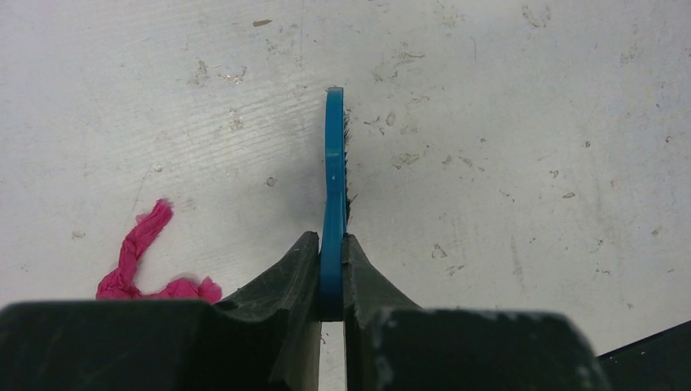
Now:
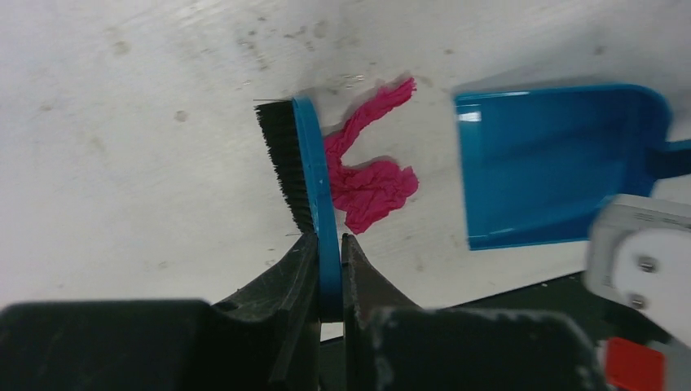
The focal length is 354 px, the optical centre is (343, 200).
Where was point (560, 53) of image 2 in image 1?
[561, 144]
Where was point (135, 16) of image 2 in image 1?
[255, 103]
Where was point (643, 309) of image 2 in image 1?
out of view
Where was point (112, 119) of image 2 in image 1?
[211, 181]
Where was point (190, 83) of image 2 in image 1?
[284, 154]
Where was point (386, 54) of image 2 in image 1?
[437, 139]
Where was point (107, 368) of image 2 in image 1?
on the gripper
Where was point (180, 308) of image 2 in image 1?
on the gripper
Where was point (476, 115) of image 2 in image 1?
moved
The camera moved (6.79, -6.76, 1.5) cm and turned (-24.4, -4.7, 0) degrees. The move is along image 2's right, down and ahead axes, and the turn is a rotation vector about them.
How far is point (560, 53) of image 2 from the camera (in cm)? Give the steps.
Match in image 1: (561, 144)
Lens distortion: small
Corrected for the turn = (561, 144) rotated by (24.4, 4.7, 0) degrees = (651, -44)
Shift in y = -44 - 53 = -97 px
Pixels from centre = -44 - 200 = -244 px
Depth = (focal length · move down - pixels from centre · move ahead) / shift = (354 · (-6.76) - (-244) · 1.5) / (-97) = (-2393.04 - (-366)) / (-97) = -2027.04 / (-97) = 20.9 cm
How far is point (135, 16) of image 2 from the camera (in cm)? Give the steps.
Match in image 1: (255, 103)
Lens distortion: small
Corrected for the turn = (255, 103) rotated by (24.4, 4.7, 0) degrees = (268, -90)
Shift in x = 268 - 135 = 133 px
Pixels from centre = 268 - 343 = -75 px
Depth = (focal length · move right - pixels from centre · move ahead) / shift = (354 · 6.79 - (-75) · 1.5) / 133 = (2403.66 - (-112.5)) / 133 = 2516.16 / 133 = 18.9 cm
